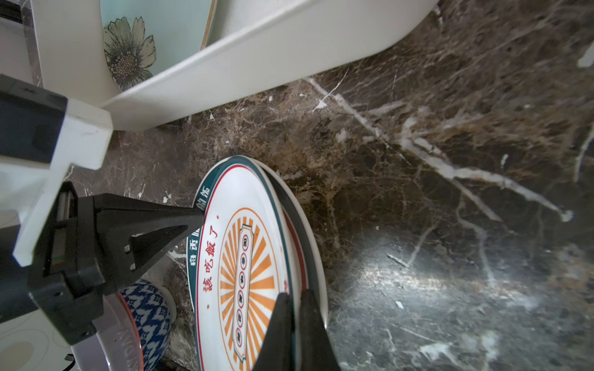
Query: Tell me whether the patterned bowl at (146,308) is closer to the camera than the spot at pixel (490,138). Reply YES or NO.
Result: NO
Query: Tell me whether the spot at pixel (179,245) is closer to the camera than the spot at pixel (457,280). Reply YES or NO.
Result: NO
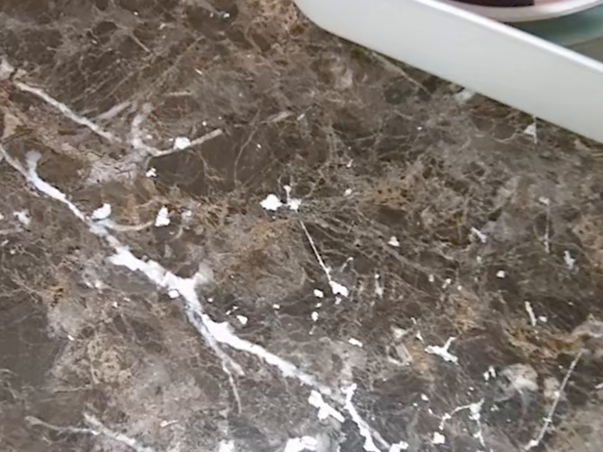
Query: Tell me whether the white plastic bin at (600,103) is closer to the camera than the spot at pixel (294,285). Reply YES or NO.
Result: YES
